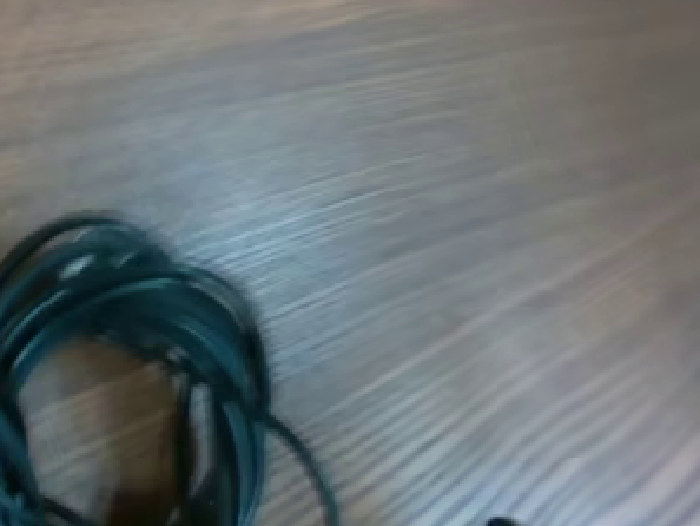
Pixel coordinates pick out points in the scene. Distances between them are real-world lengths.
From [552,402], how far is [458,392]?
2.30 inches

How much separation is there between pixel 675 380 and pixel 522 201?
13.6cm

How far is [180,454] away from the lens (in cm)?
20.2

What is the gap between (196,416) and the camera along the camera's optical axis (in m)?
0.207

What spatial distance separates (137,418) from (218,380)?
0.024 m

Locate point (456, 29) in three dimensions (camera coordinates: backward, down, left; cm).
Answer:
(-31.5, -9.1, -4.0)

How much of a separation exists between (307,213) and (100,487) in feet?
0.353

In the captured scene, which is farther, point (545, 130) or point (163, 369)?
point (545, 130)

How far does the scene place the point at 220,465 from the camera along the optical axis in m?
0.199

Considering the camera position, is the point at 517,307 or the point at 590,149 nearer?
the point at 517,307

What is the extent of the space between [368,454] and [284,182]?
0.092 meters

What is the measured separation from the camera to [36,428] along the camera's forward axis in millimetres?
176

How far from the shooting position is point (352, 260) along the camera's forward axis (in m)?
0.259

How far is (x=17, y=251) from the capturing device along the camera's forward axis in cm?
17.6

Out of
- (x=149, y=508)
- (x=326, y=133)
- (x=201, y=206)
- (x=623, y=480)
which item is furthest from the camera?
(x=623, y=480)

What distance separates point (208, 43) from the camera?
0.229 metres

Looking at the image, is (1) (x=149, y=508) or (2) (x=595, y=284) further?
(2) (x=595, y=284)

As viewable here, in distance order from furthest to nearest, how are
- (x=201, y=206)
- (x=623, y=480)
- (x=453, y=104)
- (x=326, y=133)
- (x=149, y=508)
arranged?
(x=623, y=480), (x=453, y=104), (x=326, y=133), (x=201, y=206), (x=149, y=508)

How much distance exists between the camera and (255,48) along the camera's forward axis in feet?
0.792

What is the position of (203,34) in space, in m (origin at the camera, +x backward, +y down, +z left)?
(-0.228, -0.069, 0.044)

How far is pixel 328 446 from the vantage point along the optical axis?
24.2cm

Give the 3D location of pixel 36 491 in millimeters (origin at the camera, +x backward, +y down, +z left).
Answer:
(-161, 51, 70)

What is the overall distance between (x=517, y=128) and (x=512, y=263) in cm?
5.7
